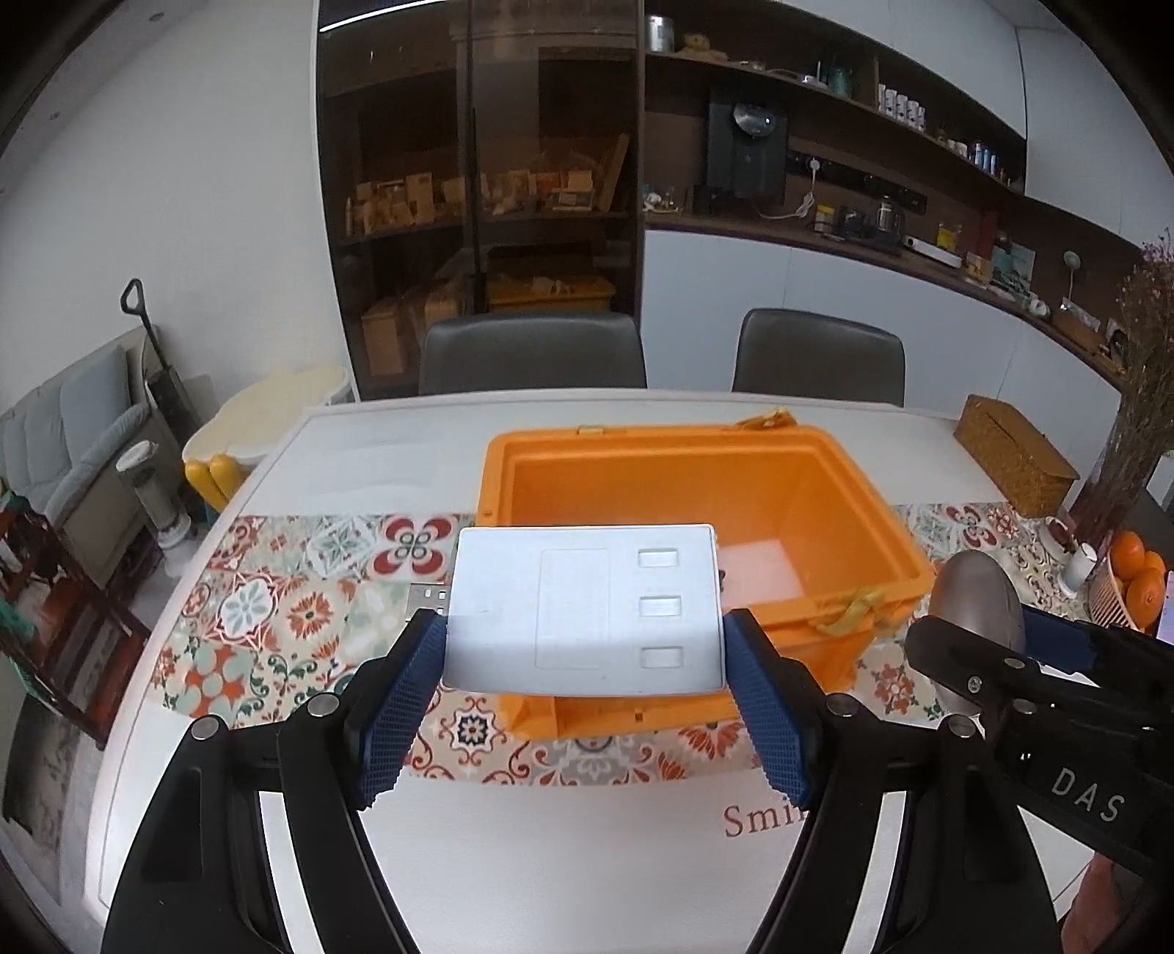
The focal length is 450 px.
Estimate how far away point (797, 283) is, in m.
1.01
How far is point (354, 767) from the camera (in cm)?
6.1
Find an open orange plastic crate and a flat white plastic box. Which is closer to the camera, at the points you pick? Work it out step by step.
Open orange plastic crate: at (867, 515), depth ≈ 29.4 cm
Flat white plastic box: at (585, 610), depth ≈ 11.6 cm
Depths: 11.6 < 29.4
Closer to the camera: flat white plastic box
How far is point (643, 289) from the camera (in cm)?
103.0
